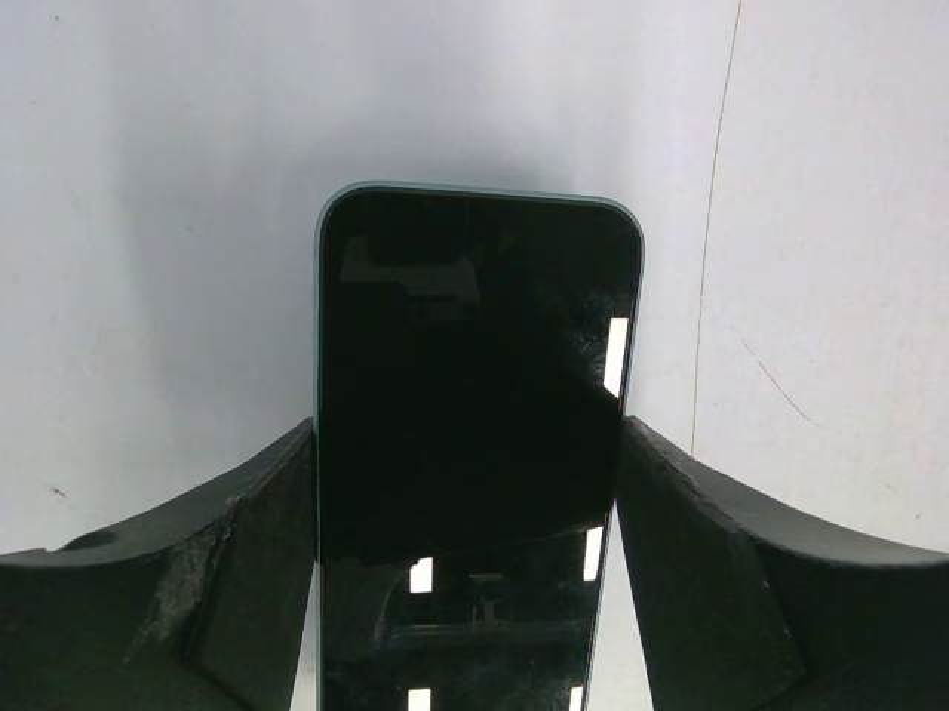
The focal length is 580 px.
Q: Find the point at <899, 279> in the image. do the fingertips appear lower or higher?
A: lower
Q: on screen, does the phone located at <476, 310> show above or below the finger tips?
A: above
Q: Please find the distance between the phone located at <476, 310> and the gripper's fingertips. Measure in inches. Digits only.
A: 1.4
